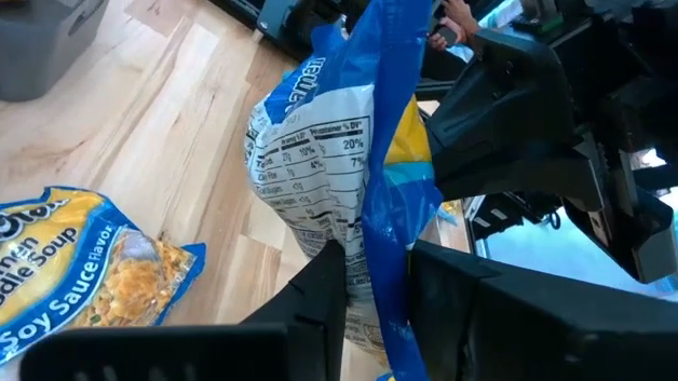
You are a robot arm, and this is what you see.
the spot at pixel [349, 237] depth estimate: 0.095 m
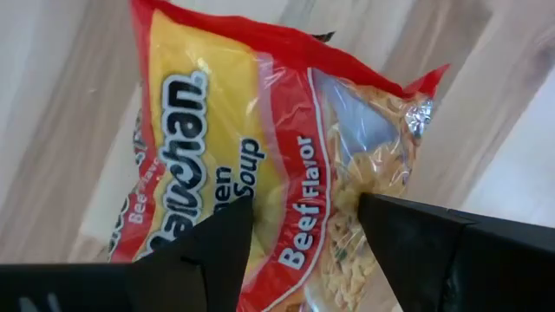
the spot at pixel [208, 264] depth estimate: 0.065 m
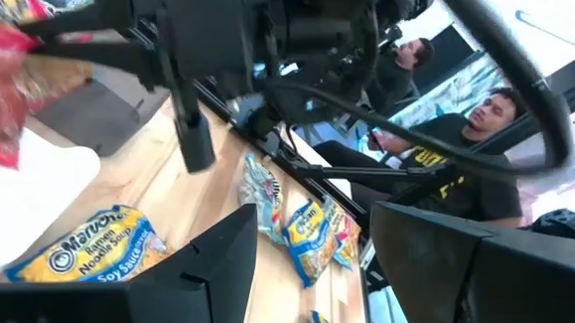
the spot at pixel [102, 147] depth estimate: 0.411 m
